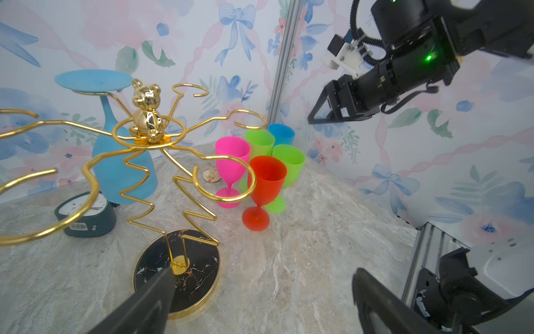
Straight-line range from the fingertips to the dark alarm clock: 43 centimetres.
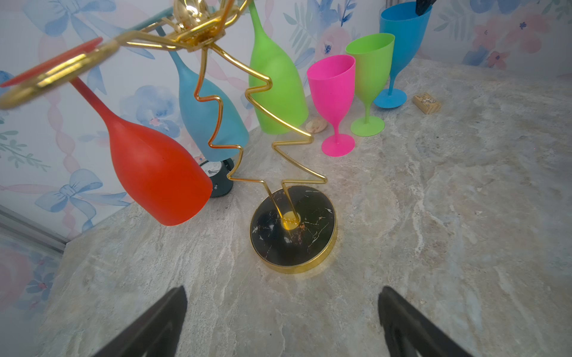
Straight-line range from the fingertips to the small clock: 40 centimetres.
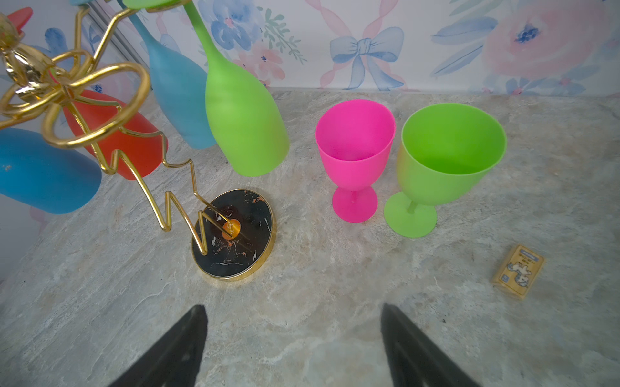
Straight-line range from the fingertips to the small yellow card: 33 centimetres.
